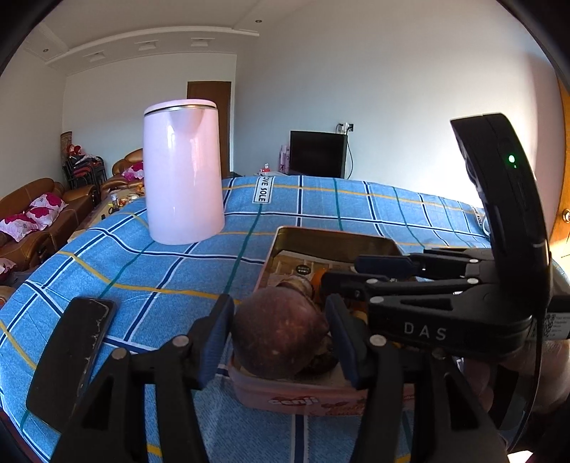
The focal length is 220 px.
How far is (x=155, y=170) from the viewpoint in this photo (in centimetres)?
26.3

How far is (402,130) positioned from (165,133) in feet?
5.014

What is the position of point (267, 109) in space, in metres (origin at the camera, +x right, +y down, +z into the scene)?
(-0.158, -1.892, 2.663)

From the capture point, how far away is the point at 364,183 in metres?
0.476

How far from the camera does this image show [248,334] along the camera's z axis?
88 millimetres

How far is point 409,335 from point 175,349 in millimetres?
94

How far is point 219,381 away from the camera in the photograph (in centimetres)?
13.3

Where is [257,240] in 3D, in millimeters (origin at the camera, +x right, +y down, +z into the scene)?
(-33, -5, 329)

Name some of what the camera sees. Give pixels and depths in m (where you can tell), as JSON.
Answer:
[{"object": "cloth", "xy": [160, 271], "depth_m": 0.243}, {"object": "dark phone", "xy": [71, 353]}, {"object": "round purple-brown passion fruit", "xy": [280, 337], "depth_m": 0.087}, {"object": "tall pink kettle", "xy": [184, 175], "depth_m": 0.276}]

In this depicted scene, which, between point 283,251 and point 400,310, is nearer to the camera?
point 400,310

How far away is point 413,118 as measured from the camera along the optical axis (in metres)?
1.074

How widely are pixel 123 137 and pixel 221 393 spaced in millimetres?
4328

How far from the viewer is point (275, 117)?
2553mm

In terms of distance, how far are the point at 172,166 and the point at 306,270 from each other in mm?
229

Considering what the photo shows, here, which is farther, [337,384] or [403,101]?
[403,101]

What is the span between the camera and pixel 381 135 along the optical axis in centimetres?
136.0

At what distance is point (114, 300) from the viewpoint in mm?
190

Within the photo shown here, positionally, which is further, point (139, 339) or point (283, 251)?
point (283, 251)
